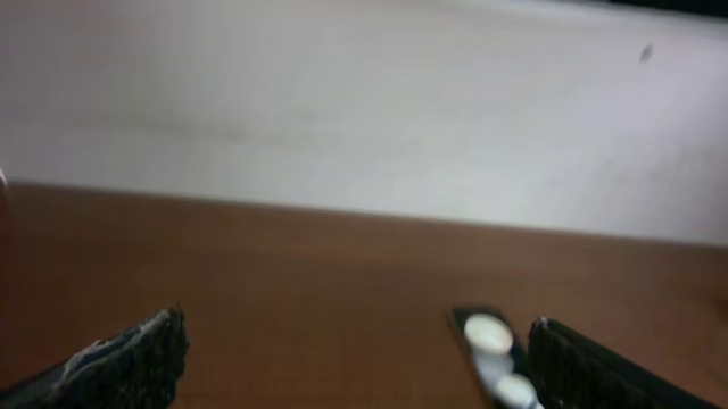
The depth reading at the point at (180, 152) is 0.621 metres.
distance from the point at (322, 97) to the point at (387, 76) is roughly 0.108 metres
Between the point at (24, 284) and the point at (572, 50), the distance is 0.816 metres.
